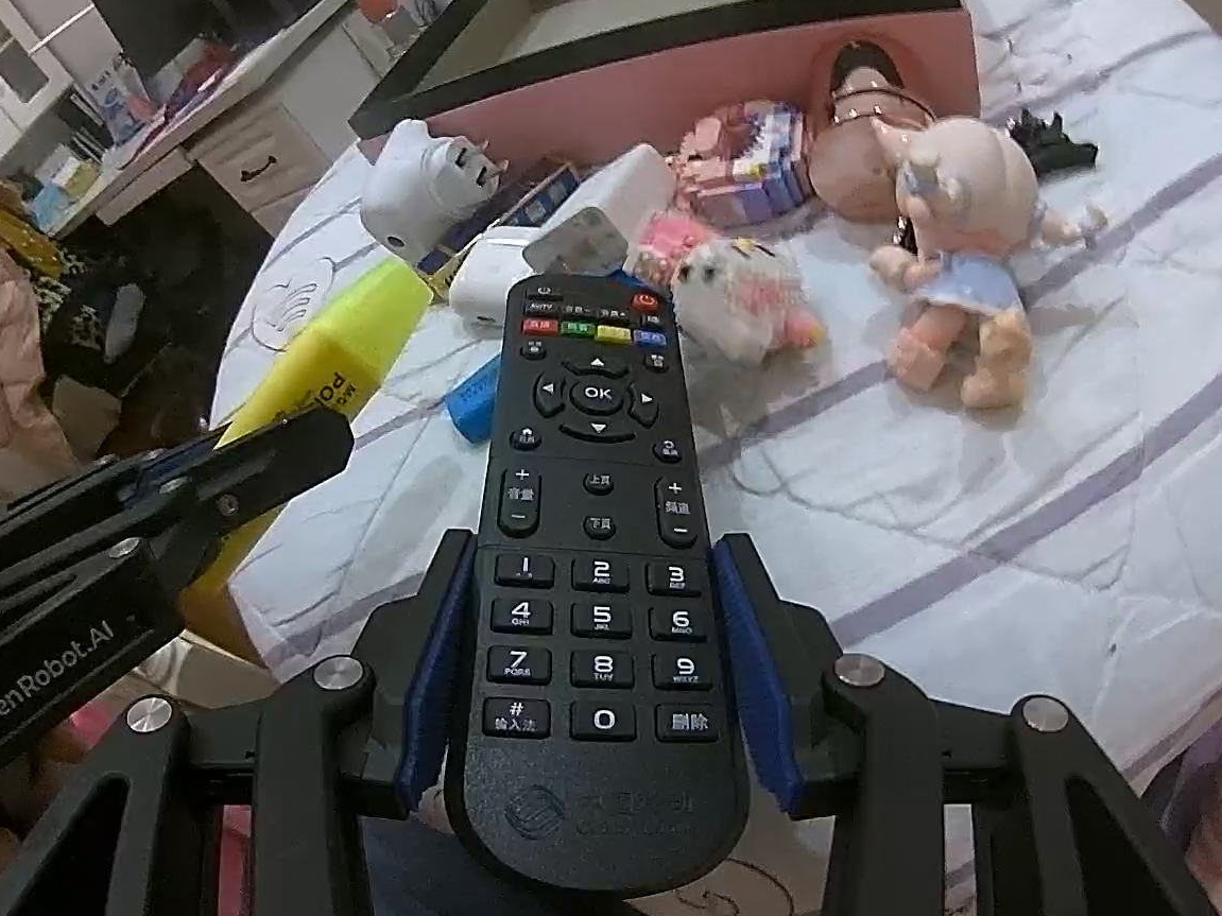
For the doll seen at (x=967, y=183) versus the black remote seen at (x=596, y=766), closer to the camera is the black remote.
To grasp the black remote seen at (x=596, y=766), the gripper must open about 4.1 centimeters.
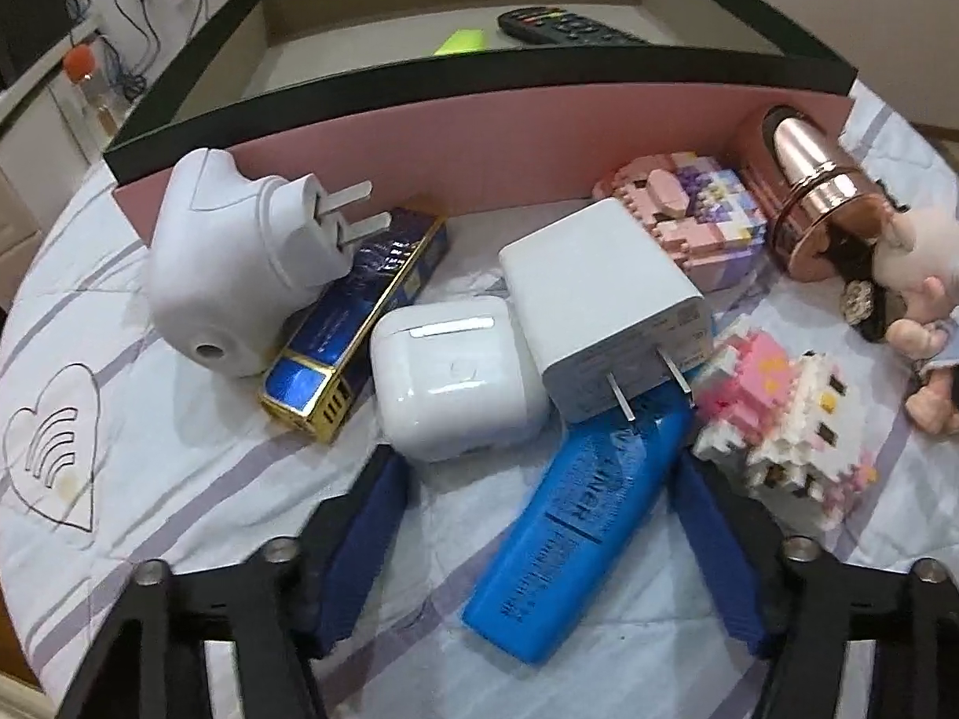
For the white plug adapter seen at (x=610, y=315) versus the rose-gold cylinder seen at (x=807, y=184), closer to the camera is the white plug adapter.
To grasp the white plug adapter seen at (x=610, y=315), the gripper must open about 3.9 centimeters.
